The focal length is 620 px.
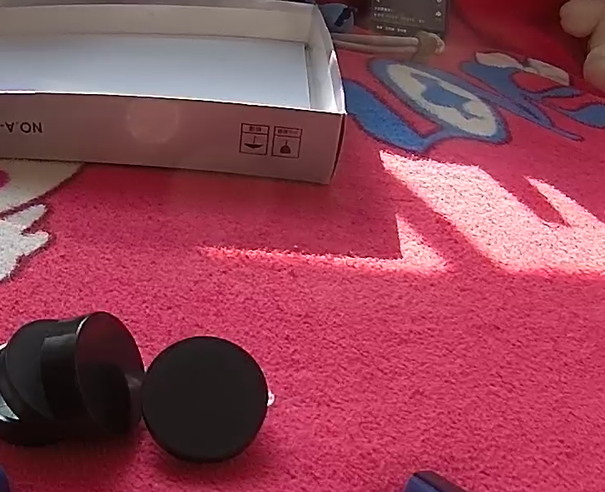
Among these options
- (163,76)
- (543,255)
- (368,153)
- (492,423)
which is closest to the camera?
(492,423)

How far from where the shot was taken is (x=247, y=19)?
0.45m

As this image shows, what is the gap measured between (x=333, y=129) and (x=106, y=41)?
0.805 ft

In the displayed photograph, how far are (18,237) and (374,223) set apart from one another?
14.3 cm

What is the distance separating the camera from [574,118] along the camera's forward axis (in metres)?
0.42

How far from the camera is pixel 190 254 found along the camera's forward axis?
226 millimetres

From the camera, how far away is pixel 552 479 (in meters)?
0.16

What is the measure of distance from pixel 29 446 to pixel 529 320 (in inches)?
6.86

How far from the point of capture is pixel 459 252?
249 mm

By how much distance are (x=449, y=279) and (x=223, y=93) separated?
190 millimetres

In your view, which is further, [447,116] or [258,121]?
[447,116]

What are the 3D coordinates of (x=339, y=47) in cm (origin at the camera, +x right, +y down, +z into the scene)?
(3.2, -15.6, 47.2)

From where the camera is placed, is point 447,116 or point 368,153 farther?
point 447,116

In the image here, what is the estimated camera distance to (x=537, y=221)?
0.915 feet

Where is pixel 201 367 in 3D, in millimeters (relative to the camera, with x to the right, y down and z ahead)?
(-26, 31, 156)

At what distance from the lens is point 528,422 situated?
0.581 feet

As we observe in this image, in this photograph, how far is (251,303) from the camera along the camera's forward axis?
208 millimetres

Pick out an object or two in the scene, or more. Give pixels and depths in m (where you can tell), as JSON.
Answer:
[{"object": "white box", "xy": [69, 88]}, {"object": "flat black disc", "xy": [206, 397], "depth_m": 0.152}]
